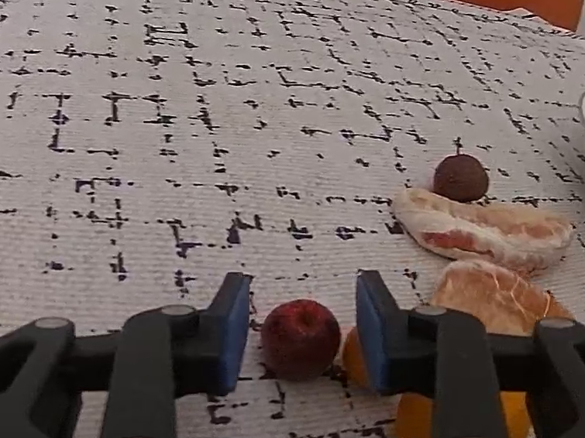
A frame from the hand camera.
Estimate the dark red round fruit at 301,337's real width, not how big it looks in the image. Answer: Roughly 2.4 centimeters.
In this picture, how far from the camera is the dark red round fruit at 301,337? Answer: Roughly 16.0 centimeters.
